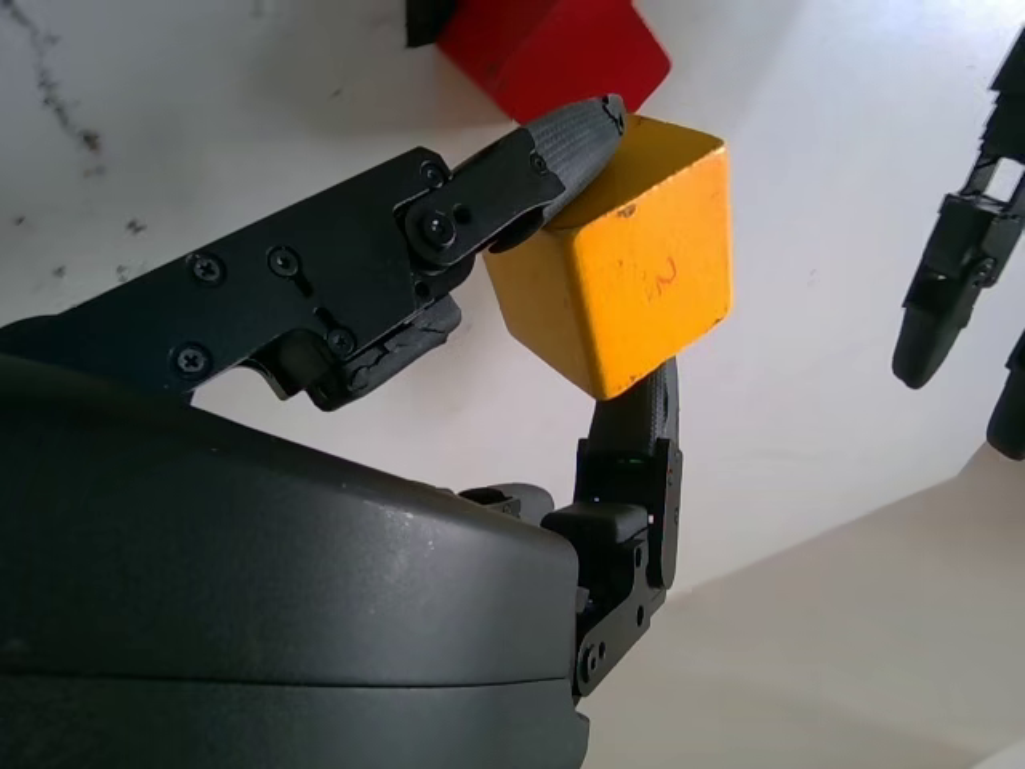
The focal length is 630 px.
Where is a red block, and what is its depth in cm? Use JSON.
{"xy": [538, 55], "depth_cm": 17.1}
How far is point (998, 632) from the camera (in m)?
0.55
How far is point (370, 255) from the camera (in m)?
0.09
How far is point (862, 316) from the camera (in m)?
0.40
